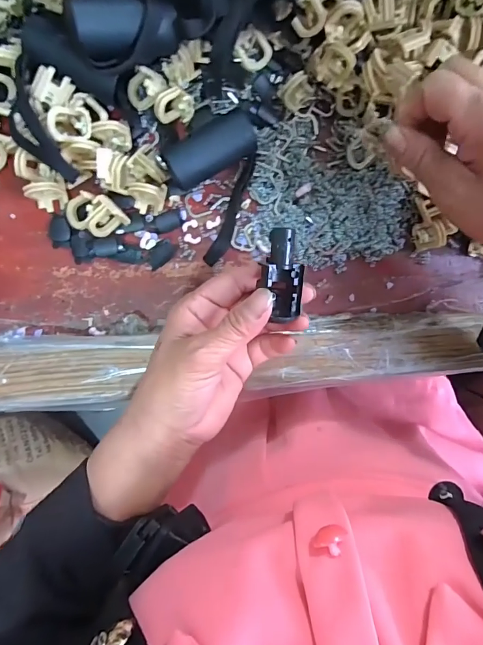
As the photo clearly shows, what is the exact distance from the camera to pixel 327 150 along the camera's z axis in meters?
0.294

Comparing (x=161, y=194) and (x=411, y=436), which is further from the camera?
(x=411, y=436)

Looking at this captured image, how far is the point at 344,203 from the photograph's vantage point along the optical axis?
11.18 inches

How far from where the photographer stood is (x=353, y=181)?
0.282m

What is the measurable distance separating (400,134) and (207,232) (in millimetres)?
146

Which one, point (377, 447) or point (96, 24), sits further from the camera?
point (377, 447)

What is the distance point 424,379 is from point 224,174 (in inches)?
10.92

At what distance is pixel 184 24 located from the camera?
0.237 metres

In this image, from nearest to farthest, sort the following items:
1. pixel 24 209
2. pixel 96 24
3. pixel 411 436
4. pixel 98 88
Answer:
pixel 96 24, pixel 98 88, pixel 24 209, pixel 411 436

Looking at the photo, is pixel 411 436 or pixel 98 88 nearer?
pixel 98 88

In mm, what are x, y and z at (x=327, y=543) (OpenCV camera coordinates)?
(35, 88, 163)

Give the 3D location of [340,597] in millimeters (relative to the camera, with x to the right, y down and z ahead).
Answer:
(38, 103, 153)

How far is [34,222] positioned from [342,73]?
23.8cm

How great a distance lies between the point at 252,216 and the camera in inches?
11.59

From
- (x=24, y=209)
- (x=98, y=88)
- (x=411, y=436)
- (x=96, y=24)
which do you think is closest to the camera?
(x=96, y=24)

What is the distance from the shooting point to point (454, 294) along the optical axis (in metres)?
0.308

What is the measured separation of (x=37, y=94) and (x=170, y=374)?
200 millimetres

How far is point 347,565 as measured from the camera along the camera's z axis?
0.160m

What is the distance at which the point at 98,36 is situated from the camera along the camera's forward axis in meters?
0.226

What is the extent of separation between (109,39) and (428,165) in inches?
7.58

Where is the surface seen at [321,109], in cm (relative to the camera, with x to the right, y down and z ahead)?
(6.0, -16.0, 29.1)

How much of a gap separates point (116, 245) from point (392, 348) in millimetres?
214

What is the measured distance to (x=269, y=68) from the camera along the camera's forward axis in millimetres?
277
